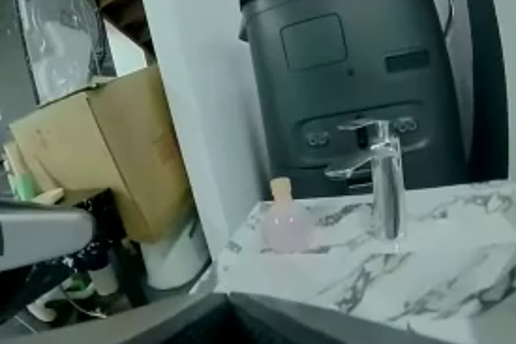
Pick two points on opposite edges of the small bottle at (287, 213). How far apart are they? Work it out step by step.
Real size ≈ 11.1 cm
Endpoints: (287, 179), (287, 252)
Size in pixels = 252 - 179 = 73 px
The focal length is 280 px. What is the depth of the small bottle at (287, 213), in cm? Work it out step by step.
Depth = focal length · real size / size in pixels = 280 · 11.1 / 73 = 42.6 cm
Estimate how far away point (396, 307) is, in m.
0.349
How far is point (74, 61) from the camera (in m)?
1.314
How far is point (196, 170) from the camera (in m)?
0.822
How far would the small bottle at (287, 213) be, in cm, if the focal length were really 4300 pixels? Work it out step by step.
Depth = focal length · real size / size in pixels = 4300 · 11.1 / 73 = 653.8 cm
